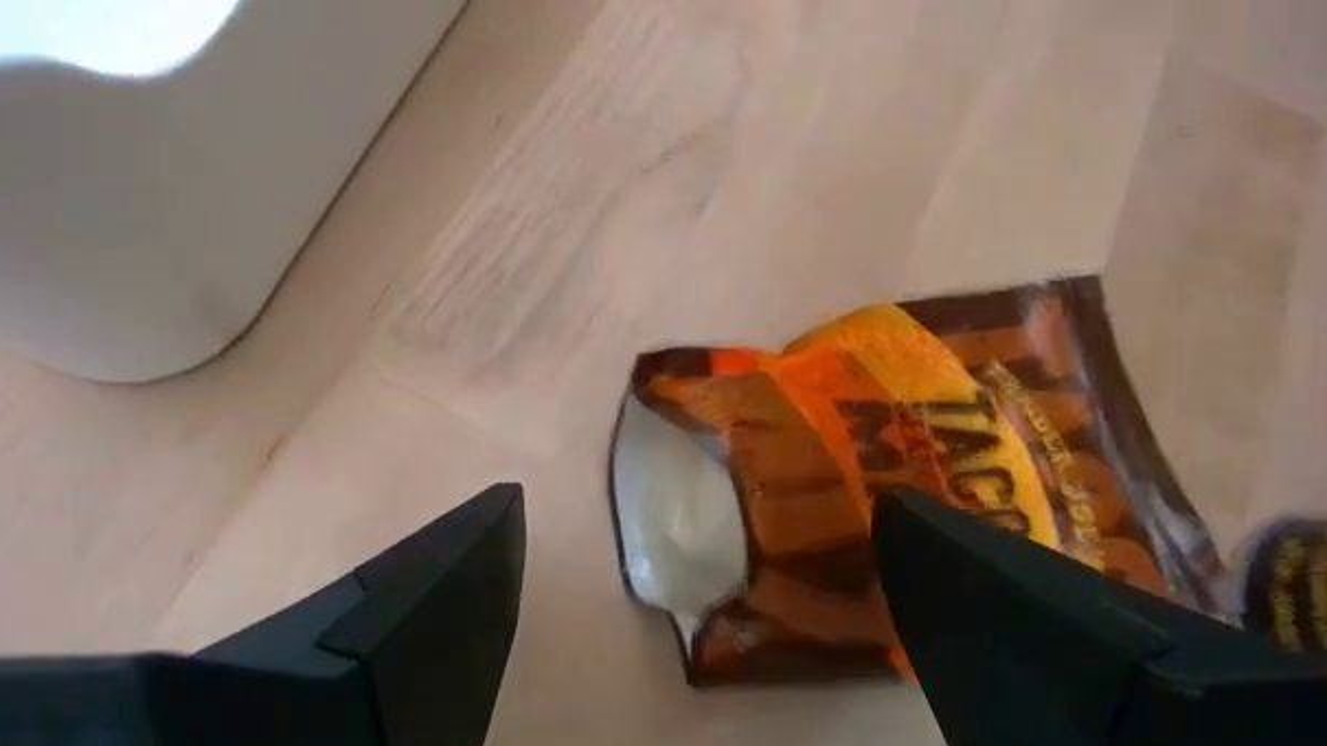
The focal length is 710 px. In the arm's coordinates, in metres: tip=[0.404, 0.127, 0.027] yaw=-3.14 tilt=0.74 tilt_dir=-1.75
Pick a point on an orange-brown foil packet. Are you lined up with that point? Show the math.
Orange-brown foil packet: pixel (955, 396)
Where the gripper would land if it went straight down: (696, 526)
Offset right in the image ≈ 0.064 m
Offset up in the image ≈ 0.034 m
Image right, in the arm's axes = (cos(yaw), sin(yaw)) = (cos(-3.14), sin(-3.14)) = (-1.000, -0.002)
Image up, in the arm's axes = (-sin(yaw), cos(yaw)) = (0.002, -1.000)
Move = offset right × image right + offset up × image up = 0.064 × (-1.000, -0.002) + 0.034 × (0.002, -1.000) = (-0.064, -0.034) m
New position = tip + move = (0.404, 0.127) + (-0.064, -0.034) = (0.340, 0.093) m
Length of the move = √((-0.064)² + (-0.034)²) = 0.072 m
Lined up (within 0.02 m)? 0.072 ≥ 0.02, so no
